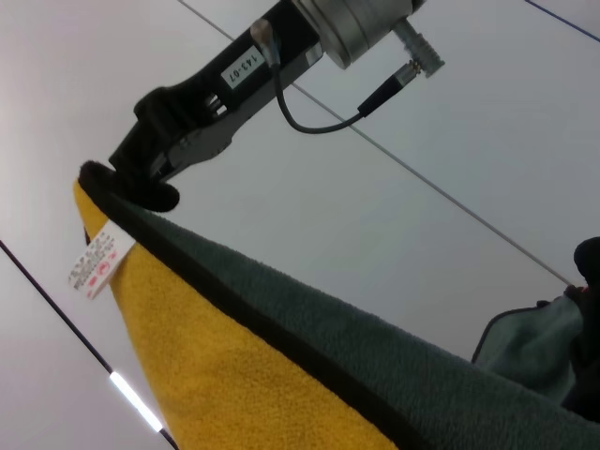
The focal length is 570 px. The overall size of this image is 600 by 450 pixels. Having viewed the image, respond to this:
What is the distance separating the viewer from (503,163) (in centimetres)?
62.8

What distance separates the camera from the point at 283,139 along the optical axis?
64.7cm

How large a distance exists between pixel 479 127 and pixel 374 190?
151 mm

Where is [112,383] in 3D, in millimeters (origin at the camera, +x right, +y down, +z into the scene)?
(-165, 143, 524)

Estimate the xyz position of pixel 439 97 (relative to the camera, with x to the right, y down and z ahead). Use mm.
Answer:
(172, -154, 678)

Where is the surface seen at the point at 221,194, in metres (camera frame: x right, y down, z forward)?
(-0.077, -0.035, 0.611)

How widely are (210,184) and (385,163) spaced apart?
0.635 ft

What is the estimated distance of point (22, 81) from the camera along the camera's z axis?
0.683 metres

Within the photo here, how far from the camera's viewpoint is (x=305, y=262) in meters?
0.573

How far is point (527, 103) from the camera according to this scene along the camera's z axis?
0.673 m

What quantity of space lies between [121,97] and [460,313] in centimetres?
44.6

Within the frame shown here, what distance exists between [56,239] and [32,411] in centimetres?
17.0

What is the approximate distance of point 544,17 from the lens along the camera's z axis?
2.438ft

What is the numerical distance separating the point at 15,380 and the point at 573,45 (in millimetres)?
739

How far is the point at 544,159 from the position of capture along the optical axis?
63.1 cm

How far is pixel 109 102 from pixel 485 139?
0.432 m

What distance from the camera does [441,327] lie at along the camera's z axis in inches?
21.13

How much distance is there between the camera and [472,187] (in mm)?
614
